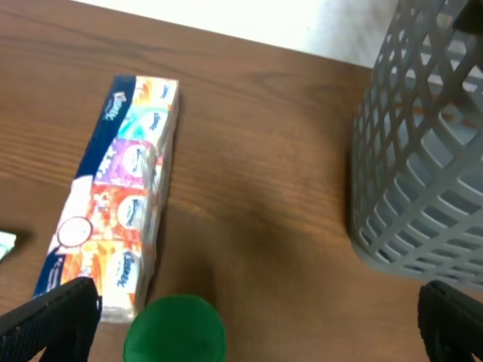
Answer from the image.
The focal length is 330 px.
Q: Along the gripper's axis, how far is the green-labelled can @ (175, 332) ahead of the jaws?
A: 77 mm
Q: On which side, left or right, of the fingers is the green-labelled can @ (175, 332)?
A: left
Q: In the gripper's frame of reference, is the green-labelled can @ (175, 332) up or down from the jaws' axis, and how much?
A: down: 111 mm
